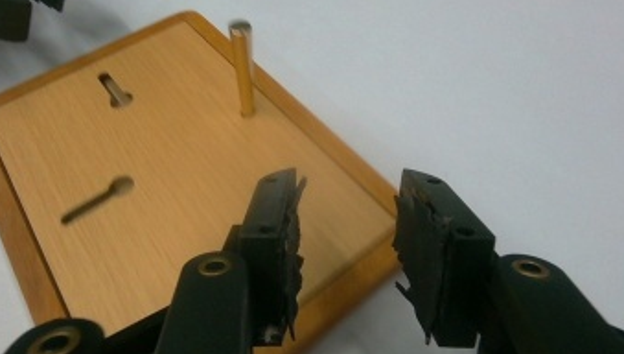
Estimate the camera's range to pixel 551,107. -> Approximately 195 millimetres.
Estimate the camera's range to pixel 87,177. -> Approximately 151 millimetres.
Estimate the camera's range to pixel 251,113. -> Approximately 166 millimetres.
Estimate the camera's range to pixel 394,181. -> Approximately 173 millimetres.
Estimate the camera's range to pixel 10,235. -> Approximately 137 millimetres.
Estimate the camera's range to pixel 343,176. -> Approximately 148 millimetres.
